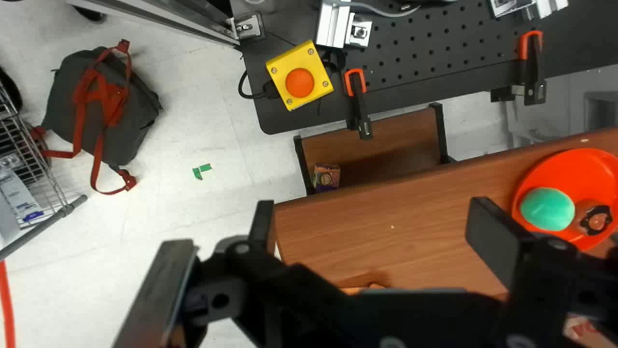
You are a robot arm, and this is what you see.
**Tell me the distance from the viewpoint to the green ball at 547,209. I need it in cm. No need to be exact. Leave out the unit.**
53

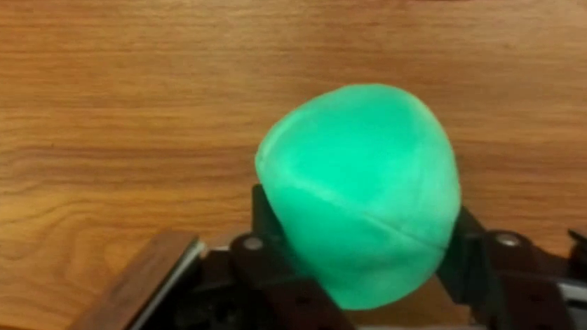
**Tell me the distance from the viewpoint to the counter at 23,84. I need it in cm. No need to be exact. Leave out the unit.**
22

